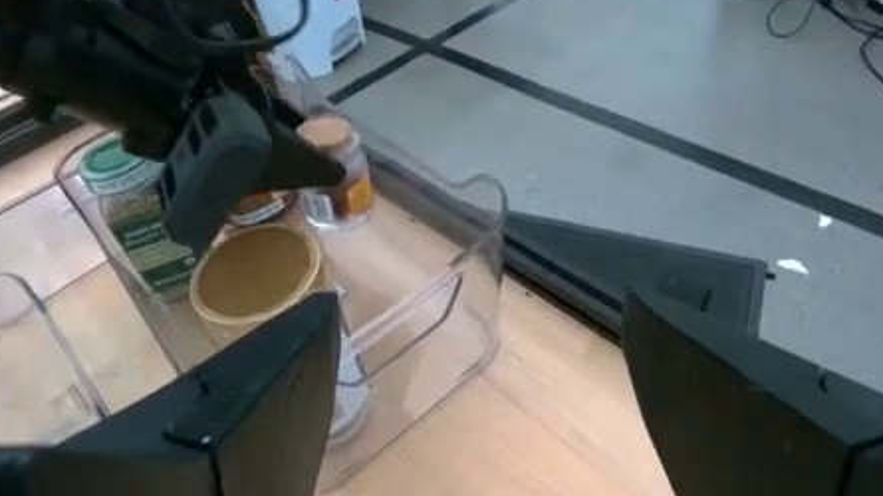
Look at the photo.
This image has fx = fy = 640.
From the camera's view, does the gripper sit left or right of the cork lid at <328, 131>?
right
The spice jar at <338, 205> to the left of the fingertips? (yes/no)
yes
